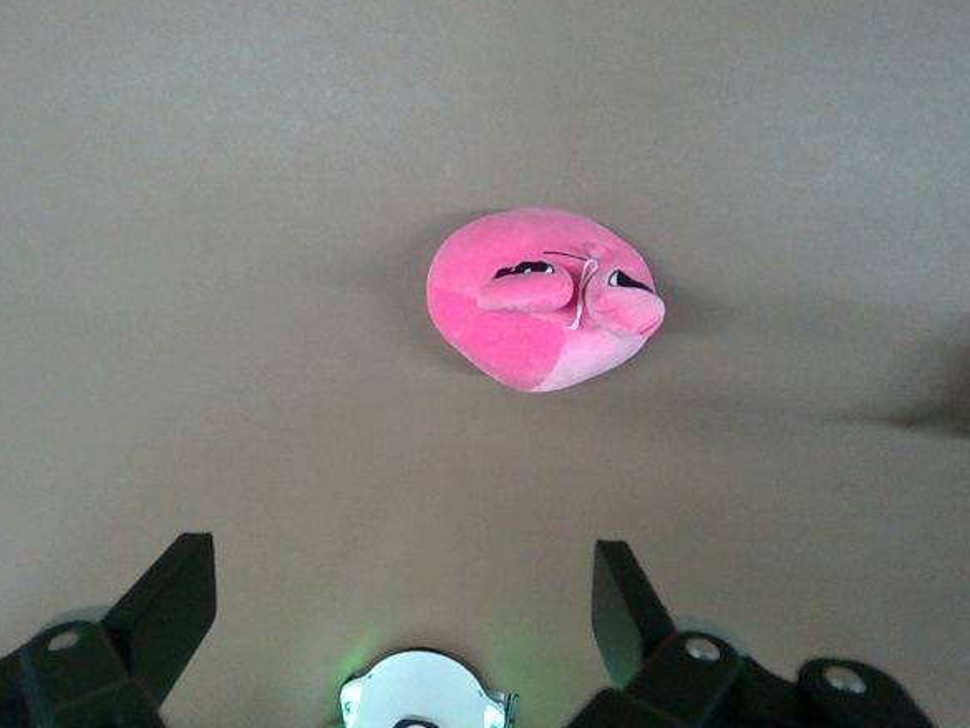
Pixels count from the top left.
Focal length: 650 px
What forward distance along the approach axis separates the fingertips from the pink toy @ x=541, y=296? Approximately 248 mm.
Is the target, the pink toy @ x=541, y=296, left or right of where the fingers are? Right.
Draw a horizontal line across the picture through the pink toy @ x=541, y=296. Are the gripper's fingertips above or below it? Below.
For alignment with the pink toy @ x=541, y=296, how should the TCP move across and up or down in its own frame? 71 mm to the right; 67 mm up.
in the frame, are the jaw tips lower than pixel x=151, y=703 No.
